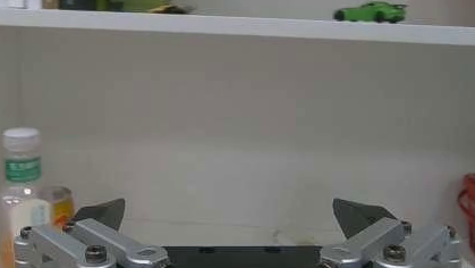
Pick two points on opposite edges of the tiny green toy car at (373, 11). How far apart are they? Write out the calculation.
Actual size ≈ 7.7 cm
Opposite edges: (336, 11), (405, 11)
Size in the image = 405 - 336 = 69 px
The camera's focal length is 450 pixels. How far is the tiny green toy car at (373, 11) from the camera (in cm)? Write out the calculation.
Depth = focal length × actual size / size in the image = 450 × 7.7 / 69 = 50.2 cm
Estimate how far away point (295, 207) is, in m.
0.75
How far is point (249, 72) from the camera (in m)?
0.71
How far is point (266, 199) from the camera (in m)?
0.75
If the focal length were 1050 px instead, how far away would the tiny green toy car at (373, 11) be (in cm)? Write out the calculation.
Depth = focal length × actual size / size in the image = 1050 × 7.7 / 69 = 117.2 cm
